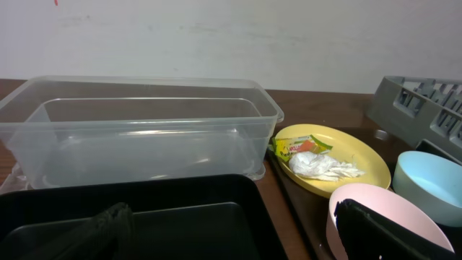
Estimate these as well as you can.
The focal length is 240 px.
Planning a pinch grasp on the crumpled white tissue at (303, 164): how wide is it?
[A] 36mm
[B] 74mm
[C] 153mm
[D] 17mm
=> A
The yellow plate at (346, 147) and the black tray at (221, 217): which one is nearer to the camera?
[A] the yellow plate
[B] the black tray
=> B
